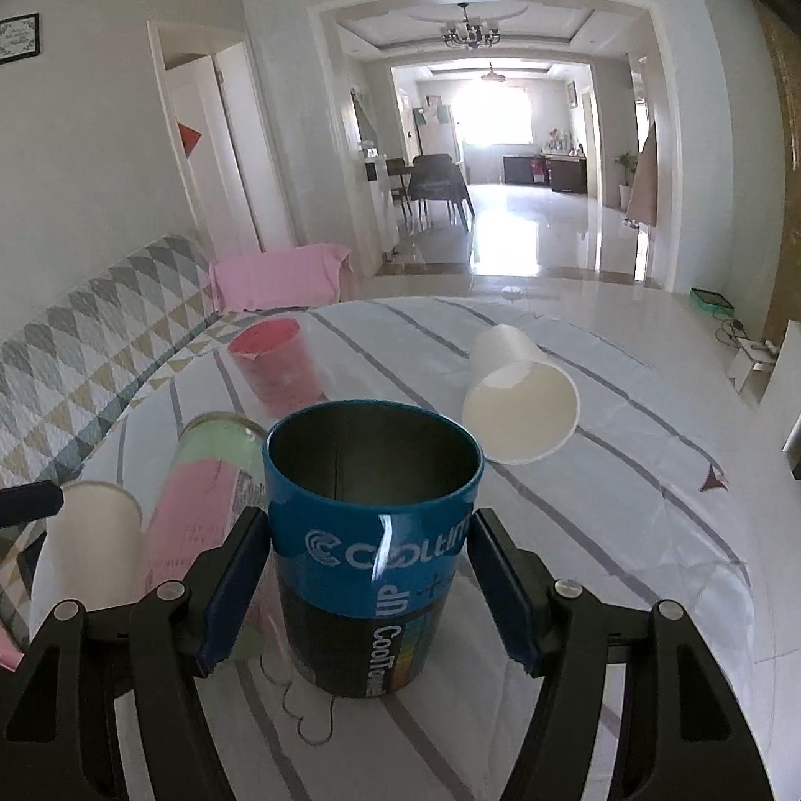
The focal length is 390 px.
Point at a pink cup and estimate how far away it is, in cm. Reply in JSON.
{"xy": [271, 356], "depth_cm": 26.3}
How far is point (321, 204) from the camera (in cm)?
228.0
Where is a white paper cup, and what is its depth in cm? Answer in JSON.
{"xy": [523, 404], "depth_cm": 20.7}
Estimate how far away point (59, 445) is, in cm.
87.3
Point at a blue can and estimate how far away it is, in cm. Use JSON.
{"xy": [371, 485], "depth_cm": 13.7}
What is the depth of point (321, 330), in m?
0.411
